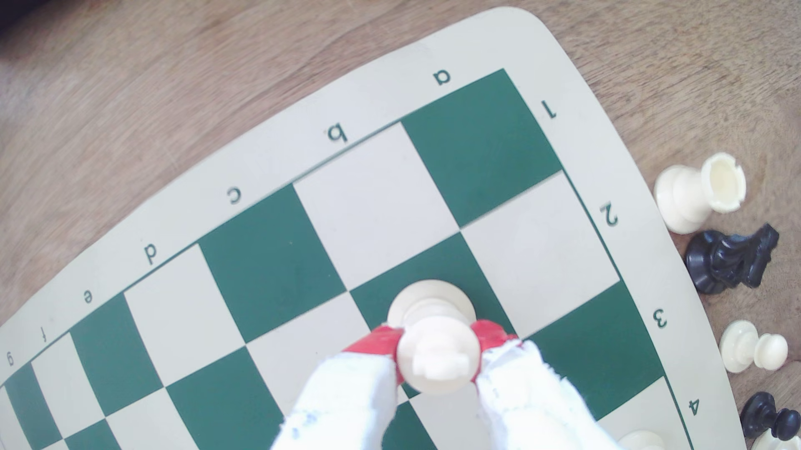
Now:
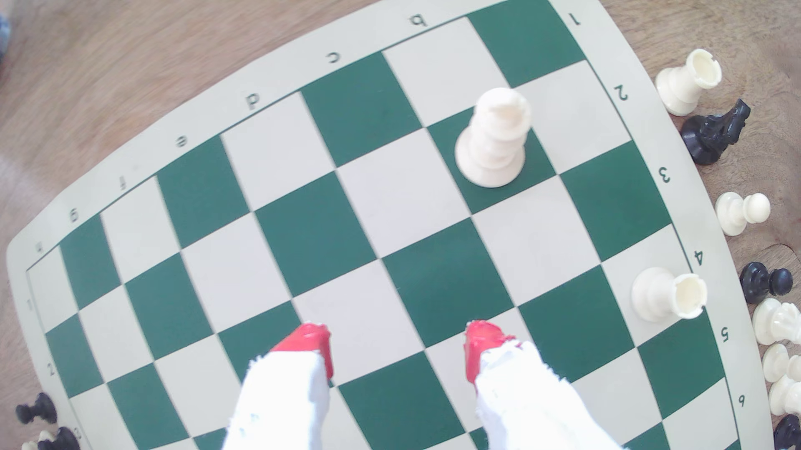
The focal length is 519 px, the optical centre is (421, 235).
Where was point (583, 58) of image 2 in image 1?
[560, 168]
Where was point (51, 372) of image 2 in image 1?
out of view
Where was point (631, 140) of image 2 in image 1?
[620, 281]
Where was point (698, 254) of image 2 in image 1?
[694, 403]
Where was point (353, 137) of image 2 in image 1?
[263, 304]
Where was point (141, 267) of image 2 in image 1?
[79, 424]
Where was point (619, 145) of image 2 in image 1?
[604, 289]
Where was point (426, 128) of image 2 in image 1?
[349, 292]
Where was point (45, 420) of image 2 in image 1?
out of view
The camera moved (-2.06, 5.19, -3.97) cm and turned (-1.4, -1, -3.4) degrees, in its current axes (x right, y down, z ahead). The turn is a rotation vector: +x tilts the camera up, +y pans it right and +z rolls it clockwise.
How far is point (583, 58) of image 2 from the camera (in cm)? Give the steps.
Same point in image 1: (560, 168)
Lens distortion: too large to triangulate
Depth ≈ 18.9 cm
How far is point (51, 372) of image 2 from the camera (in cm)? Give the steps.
Same point in image 1: out of view, so can't triangulate
Depth ≈ 19.1 cm
